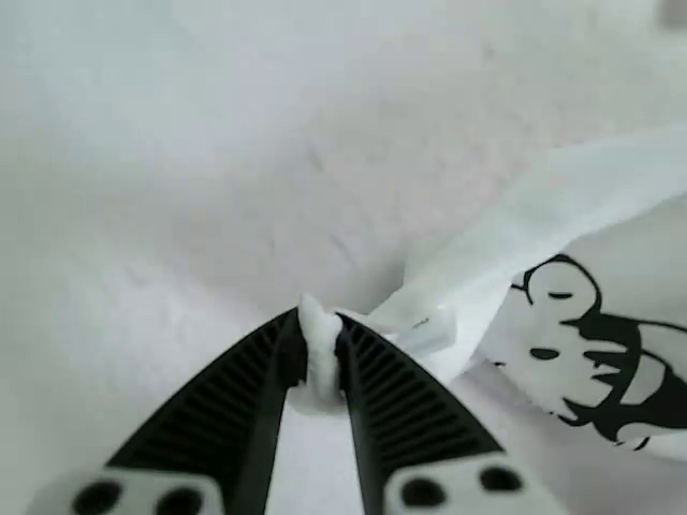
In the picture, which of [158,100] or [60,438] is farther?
[60,438]

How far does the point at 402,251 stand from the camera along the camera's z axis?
0.735ft

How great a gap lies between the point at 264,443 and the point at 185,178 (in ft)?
0.502

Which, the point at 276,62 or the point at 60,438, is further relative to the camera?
the point at 60,438

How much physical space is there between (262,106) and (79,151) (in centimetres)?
8.6

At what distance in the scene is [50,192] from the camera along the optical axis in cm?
22.4

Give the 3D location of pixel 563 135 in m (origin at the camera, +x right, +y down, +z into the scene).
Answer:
(0.093, -0.052, 0.206)

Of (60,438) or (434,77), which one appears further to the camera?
(60,438)

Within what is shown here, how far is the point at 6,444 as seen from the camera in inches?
10.41

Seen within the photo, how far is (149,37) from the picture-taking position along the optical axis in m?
0.203

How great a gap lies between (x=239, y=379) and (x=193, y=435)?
18mm

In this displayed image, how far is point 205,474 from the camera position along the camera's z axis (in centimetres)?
8.0

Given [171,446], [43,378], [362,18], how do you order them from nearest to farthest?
[171,446]
[362,18]
[43,378]

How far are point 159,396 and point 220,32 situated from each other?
0.178 metres

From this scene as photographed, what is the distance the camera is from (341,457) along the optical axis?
0.257 meters

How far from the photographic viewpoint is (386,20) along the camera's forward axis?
19.6cm

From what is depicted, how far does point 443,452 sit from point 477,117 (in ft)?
0.519

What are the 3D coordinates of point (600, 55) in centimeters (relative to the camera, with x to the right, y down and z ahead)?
(10.4, -8.2, 19.6)

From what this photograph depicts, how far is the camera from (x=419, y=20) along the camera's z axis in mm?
195

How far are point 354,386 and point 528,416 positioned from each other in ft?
0.578

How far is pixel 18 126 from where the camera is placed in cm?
21.6

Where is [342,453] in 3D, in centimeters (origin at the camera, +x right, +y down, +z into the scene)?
(0.0, 10.3, 25.6)

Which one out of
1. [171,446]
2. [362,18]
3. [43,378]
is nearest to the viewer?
[171,446]
